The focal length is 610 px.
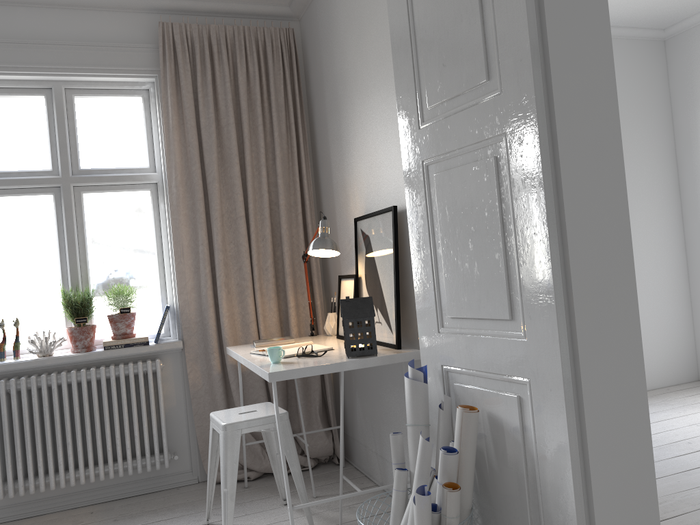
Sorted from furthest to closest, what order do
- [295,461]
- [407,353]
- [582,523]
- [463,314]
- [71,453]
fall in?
[71,453]
[295,461]
[407,353]
[463,314]
[582,523]

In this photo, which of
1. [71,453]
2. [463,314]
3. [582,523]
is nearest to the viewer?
[582,523]

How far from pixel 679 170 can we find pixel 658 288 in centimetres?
97

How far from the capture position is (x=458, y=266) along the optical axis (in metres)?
2.00

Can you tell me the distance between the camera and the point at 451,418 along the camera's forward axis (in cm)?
210

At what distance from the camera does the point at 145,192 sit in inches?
141

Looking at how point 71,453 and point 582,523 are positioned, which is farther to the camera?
point 71,453

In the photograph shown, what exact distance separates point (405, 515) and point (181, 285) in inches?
78.2

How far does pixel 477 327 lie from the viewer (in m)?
1.95

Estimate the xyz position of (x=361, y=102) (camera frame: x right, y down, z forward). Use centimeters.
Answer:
(6, -77, 298)

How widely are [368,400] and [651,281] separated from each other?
2.75 m

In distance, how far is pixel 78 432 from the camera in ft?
10.4

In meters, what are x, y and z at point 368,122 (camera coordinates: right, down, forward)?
(0.09, -0.67, 2.92)

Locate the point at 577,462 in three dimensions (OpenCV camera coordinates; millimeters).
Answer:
(621, 551, 1652)

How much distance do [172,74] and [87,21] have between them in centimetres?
55

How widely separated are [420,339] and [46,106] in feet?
8.42

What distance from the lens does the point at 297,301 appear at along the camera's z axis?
3589 millimetres

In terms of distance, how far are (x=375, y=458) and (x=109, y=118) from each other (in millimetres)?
2448

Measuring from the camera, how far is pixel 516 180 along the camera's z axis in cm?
174

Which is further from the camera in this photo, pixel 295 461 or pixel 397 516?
pixel 295 461

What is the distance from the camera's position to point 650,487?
5.64ft

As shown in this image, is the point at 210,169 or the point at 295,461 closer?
the point at 295,461

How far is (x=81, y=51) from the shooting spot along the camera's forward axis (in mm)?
3368
